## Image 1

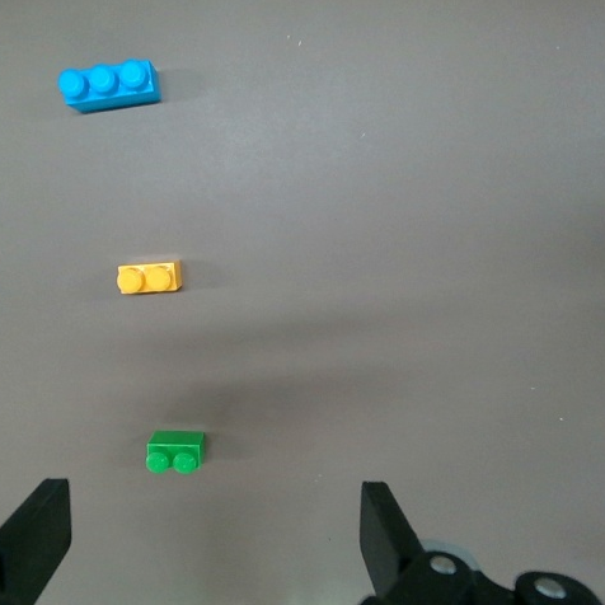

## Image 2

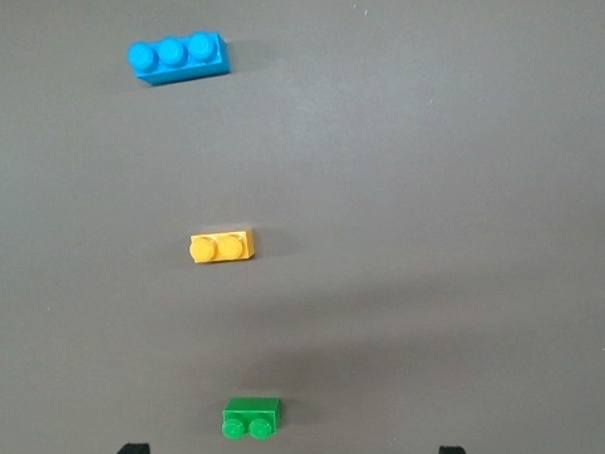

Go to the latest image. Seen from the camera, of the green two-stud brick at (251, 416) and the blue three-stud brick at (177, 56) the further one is the green two-stud brick.
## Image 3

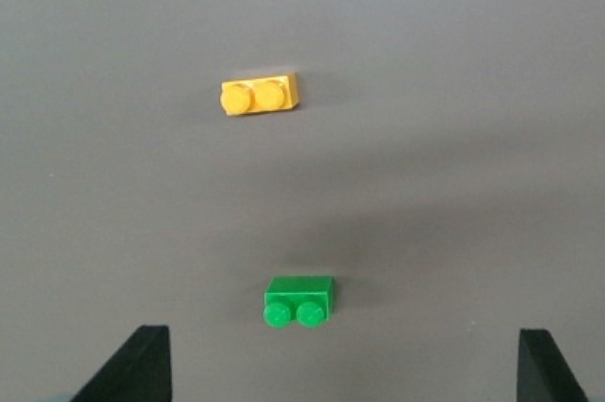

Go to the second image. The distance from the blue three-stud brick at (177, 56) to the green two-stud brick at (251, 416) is 0.41 m.
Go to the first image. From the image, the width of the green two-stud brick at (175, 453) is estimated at 0.07 m.
